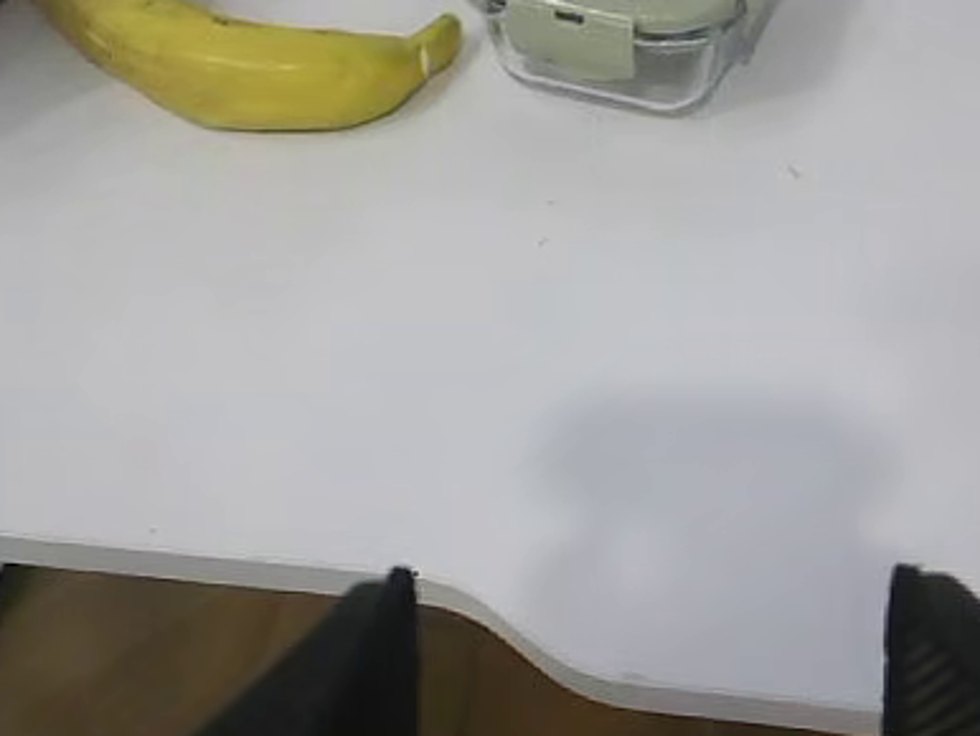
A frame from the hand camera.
The axial distance from the jaws to the banana @ (222, 54) is 13.8 inches.
The planar move that aligns the end effector with the banana @ (222, 54) is 5.5 inches left and 0.1 inches up.
